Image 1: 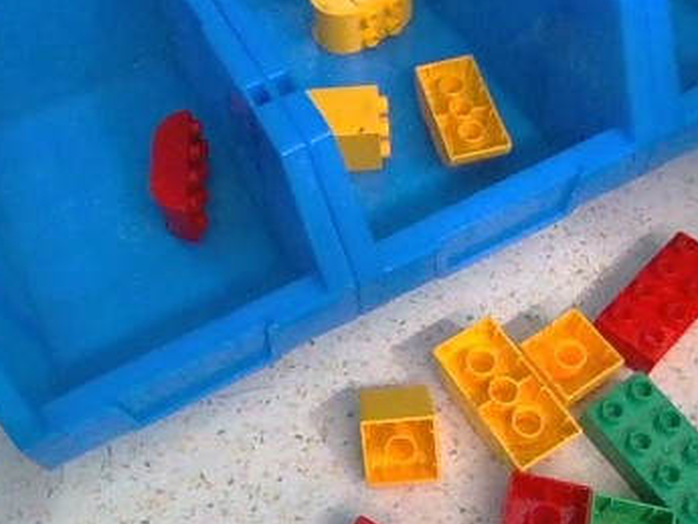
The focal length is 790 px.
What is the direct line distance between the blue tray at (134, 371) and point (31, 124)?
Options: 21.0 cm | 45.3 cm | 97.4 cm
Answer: 21.0 cm
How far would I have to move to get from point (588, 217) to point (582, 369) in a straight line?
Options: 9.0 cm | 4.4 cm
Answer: 9.0 cm
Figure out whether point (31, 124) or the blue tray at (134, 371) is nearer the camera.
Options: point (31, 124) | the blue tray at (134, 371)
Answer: the blue tray at (134, 371)
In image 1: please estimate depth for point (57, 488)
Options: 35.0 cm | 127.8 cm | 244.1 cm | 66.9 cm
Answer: 35.0 cm
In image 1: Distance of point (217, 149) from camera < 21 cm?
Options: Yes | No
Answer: No
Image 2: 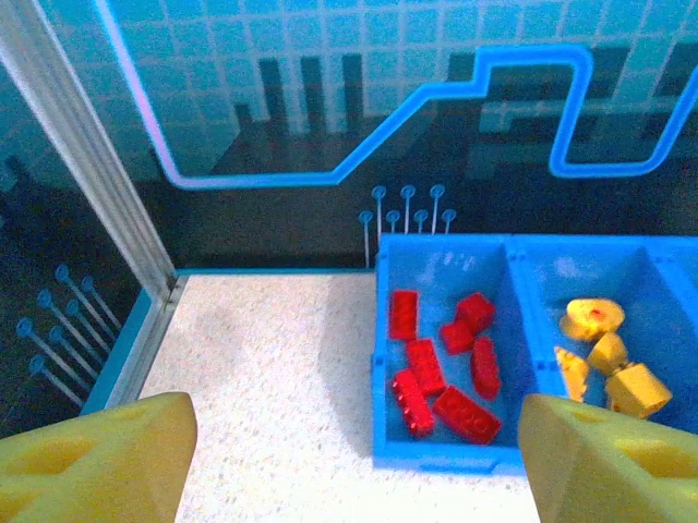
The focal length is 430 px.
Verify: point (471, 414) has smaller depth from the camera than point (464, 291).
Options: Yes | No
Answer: Yes
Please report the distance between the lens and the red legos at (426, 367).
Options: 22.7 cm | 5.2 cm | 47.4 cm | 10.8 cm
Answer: 47.4 cm
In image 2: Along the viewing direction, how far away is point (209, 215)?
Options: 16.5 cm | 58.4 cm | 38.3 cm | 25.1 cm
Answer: 58.4 cm
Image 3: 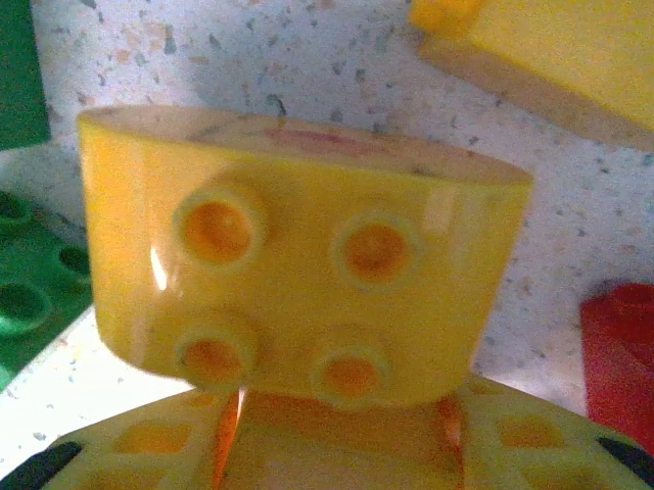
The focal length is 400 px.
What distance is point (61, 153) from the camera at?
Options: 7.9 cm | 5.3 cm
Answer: 7.9 cm
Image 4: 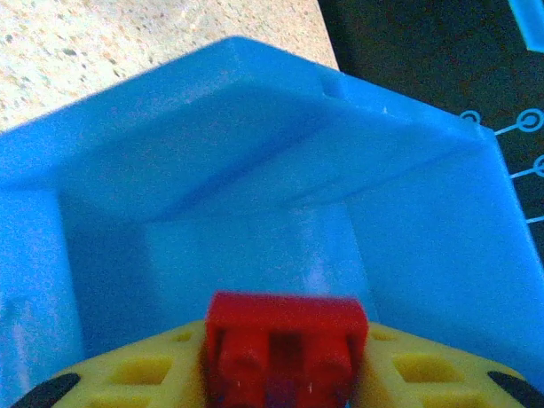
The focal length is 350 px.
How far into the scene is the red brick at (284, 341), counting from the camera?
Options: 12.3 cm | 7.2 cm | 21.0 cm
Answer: 7.2 cm
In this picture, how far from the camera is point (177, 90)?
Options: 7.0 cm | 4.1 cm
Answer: 7.0 cm
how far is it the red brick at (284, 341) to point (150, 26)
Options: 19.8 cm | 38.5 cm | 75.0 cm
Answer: 19.8 cm
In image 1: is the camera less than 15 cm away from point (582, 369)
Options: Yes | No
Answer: No
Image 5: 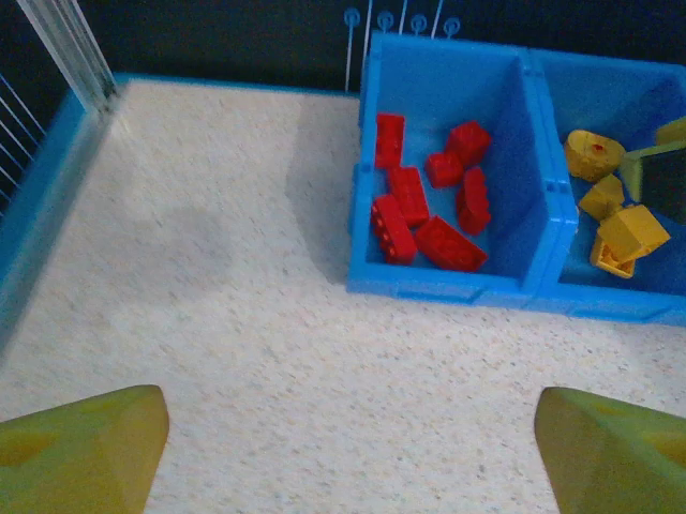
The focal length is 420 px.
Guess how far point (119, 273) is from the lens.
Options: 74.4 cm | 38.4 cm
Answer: 38.4 cm
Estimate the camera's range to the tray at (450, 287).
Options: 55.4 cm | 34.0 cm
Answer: 34.0 cm
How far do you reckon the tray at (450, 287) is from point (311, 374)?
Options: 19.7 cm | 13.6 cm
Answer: 13.6 cm
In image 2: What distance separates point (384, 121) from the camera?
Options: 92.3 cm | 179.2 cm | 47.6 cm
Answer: 47.6 cm
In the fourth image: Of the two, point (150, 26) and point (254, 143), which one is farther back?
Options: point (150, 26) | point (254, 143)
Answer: point (150, 26)
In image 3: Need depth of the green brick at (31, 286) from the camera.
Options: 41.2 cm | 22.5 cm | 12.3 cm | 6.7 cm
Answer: 6.7 cm
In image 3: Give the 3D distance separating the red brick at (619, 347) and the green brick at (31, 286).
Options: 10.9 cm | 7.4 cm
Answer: 10.9 cm
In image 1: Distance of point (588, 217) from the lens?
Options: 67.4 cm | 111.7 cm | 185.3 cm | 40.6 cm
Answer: 40.6 cm
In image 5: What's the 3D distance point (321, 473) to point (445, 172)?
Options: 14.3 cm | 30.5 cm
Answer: 30.5 cm
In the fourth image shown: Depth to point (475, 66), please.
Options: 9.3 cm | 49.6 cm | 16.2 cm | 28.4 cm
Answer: 28.4 cm
